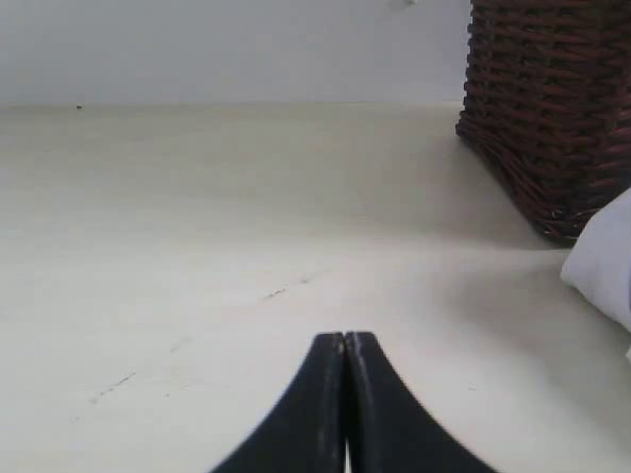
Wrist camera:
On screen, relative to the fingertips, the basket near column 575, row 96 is higher.
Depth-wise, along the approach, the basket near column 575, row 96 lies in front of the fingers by 30.0 cm.
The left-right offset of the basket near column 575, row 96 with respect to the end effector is 17.3 cm to the right.
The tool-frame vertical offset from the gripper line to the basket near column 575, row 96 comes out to 2.9 cm up.
